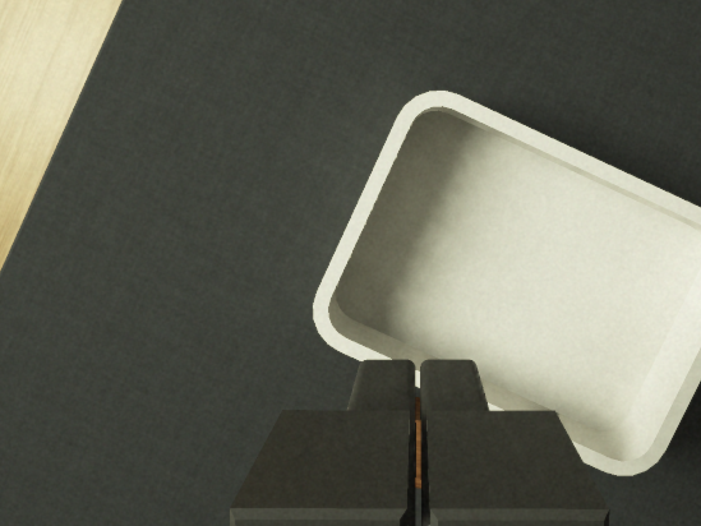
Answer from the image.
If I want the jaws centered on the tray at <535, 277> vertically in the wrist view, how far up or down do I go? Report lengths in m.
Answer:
0.017 up
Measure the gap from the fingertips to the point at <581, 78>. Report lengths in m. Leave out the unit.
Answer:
0.133
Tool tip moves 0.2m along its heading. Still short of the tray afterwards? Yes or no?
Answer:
No
